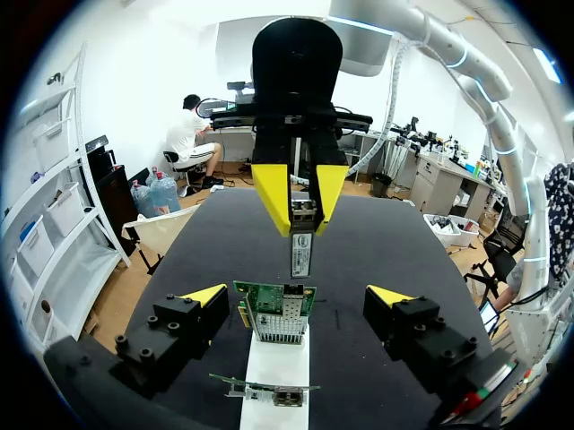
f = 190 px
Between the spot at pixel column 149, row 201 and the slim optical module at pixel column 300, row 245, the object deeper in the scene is the spot at pixel column 149, row 201.
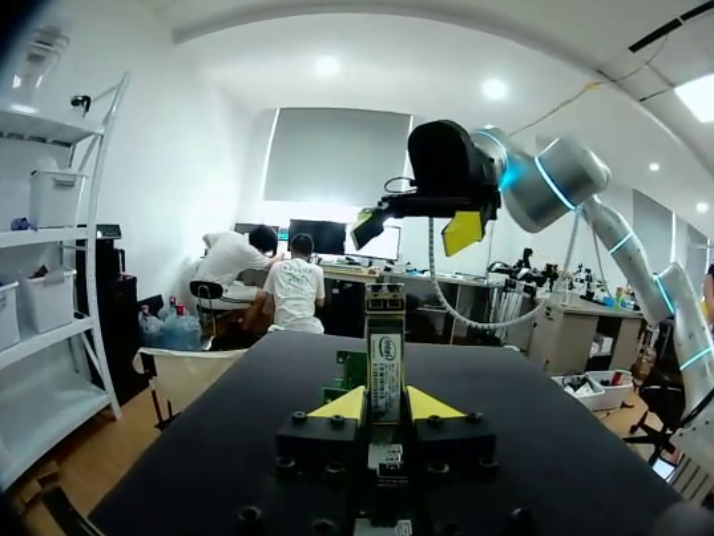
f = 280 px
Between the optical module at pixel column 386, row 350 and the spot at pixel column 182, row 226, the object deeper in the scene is the spot at pixel column 182, row 226.
